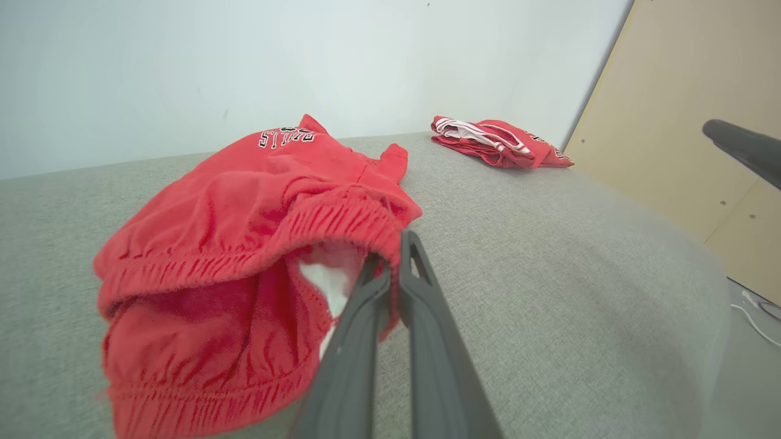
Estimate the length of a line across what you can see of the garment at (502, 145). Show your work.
True size ~ 21.4 cm
Opposite edges: (434, 118), (556, 167)
Size in pixels = sqrt((556 - 434)**2 + (167 - 118)**2) = 131 px
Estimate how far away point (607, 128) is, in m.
1.045
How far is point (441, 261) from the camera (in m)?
0.231
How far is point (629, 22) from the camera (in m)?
0.915
